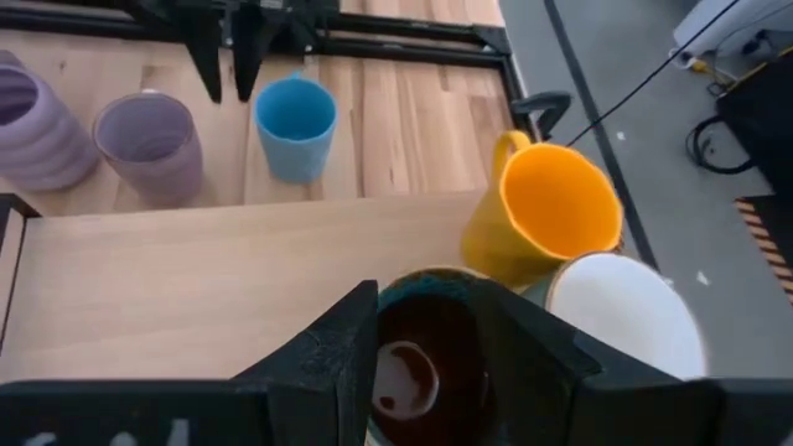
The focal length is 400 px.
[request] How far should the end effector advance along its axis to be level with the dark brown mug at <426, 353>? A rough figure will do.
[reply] Approximately 0.13 m
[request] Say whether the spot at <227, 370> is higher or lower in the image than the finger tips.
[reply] Lower
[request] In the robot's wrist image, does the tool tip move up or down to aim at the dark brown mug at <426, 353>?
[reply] Down
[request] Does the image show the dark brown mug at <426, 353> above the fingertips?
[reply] No
